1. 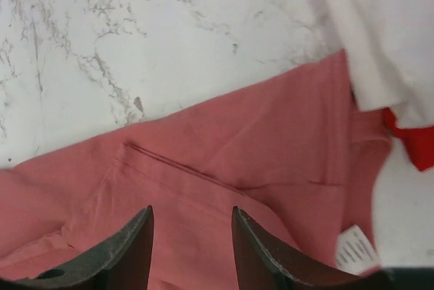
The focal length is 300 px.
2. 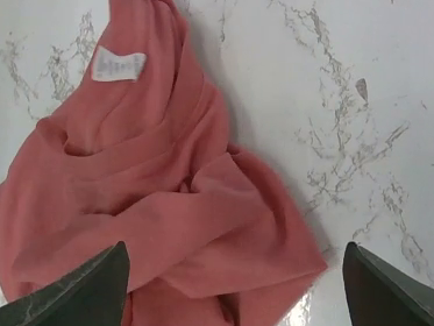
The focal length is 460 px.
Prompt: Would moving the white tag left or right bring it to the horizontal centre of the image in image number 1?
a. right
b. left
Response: b

